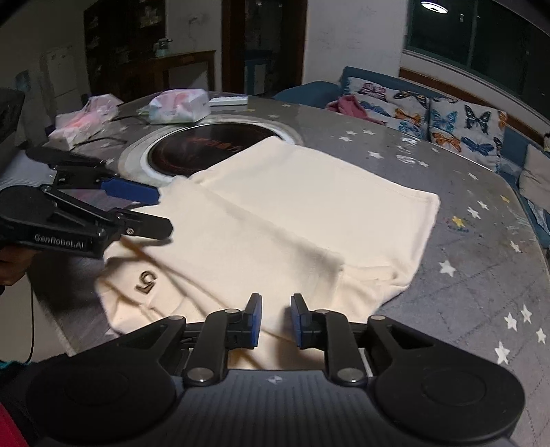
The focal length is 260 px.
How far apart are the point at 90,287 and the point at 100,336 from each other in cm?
5.5

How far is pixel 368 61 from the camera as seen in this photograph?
152.3 centimetres

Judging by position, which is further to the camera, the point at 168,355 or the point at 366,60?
the point at 366,60

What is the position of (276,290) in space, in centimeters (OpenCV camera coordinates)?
(0.1, 3.8, 18.3)

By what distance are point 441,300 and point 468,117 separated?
69.82 inches

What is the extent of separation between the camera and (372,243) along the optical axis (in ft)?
0.78

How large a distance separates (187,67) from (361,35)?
1796 mm

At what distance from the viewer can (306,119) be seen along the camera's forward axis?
0.52 metres

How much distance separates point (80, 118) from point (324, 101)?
1364mm

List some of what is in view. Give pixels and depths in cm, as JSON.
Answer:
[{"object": "remote", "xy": [228, 100], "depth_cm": 58.3}]

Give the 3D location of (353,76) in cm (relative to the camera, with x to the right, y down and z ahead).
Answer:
(57.6, -119.4, 154.2)

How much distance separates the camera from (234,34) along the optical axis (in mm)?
1864

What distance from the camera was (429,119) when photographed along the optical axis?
1402 millimetres

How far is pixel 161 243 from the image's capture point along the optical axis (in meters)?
0.20

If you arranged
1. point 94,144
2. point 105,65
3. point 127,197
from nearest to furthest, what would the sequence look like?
point 127,197
point 94,144
point 105,65

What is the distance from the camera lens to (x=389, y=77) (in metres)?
1.44

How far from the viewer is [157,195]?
8.55 inches

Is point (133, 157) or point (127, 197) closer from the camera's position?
point (127, 197)
